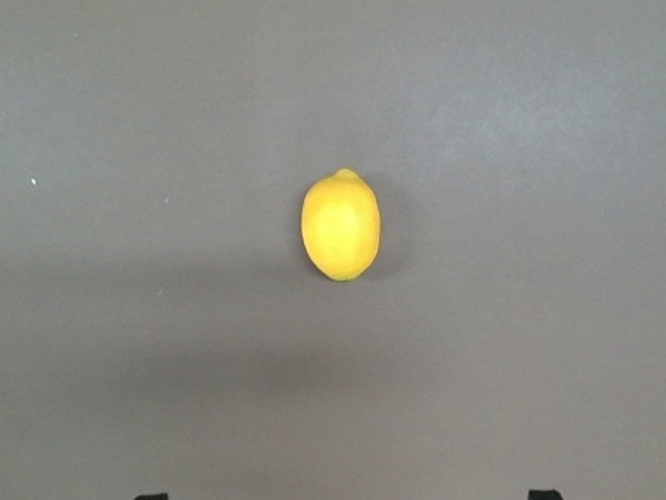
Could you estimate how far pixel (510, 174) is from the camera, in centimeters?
51.8 cm
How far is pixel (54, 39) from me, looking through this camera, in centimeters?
54.7 cm
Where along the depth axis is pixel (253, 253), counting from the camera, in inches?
21.7 in
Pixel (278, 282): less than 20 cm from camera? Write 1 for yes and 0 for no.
0
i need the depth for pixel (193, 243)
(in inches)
21.9 in
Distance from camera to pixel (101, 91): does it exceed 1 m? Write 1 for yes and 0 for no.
0
